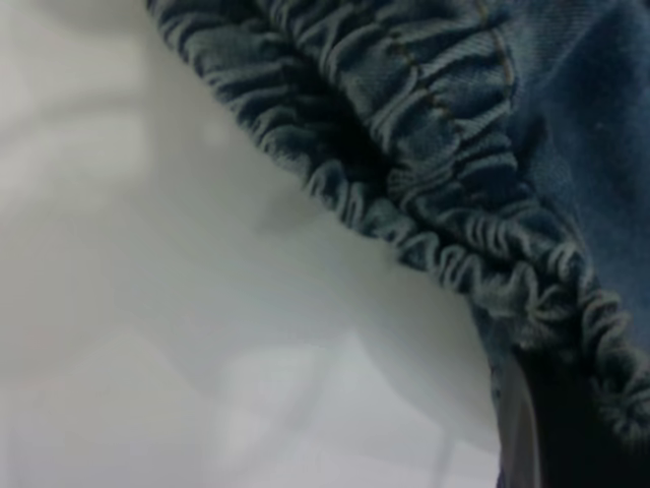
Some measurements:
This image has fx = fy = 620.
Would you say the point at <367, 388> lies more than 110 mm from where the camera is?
yes
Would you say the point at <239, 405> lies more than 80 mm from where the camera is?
yes
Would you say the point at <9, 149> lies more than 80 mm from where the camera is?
yes
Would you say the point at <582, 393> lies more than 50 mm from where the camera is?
yes
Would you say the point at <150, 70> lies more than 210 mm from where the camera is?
no
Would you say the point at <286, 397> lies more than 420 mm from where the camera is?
no
